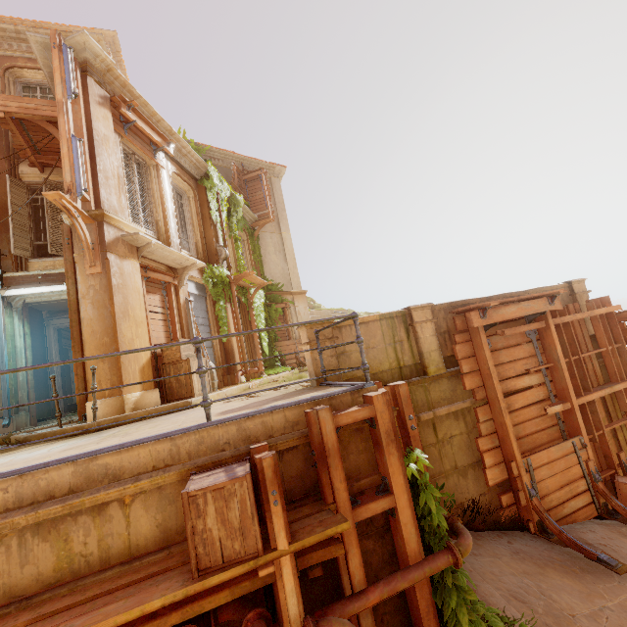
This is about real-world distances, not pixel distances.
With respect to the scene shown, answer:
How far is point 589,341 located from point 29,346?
15.7 m

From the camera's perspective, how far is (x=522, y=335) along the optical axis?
7309mm

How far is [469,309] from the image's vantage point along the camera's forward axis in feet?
21.9

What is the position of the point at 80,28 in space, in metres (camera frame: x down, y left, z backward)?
(-12.72, 10.40, -14.01)

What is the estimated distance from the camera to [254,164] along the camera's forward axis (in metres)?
19.3

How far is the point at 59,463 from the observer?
2.98 metres

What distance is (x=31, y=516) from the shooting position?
275cm

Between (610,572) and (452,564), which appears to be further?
(610,572)

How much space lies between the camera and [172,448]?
129 inches

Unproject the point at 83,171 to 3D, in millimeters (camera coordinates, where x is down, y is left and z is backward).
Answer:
(-3023, 4906, -6695)

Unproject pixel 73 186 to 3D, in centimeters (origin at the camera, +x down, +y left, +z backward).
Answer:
(-266, 502, -657)

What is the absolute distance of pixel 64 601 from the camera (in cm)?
256

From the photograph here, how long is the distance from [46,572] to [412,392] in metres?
5.65

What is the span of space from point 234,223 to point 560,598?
15.6m

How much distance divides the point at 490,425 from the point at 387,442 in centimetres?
418

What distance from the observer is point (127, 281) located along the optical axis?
7.48m

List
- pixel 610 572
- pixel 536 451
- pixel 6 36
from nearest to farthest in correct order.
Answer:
1. pixel 610 572
2. pixel 536 451
3. pixel 6 36

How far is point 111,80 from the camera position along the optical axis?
338 inches

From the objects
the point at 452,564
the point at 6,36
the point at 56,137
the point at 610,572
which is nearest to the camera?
the point at 452,564

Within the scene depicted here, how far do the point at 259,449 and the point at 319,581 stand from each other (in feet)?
5.28

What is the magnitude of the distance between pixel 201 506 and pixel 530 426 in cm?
714

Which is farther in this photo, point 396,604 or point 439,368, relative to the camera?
point 439,368

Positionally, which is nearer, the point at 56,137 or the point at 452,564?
the point at 452,564
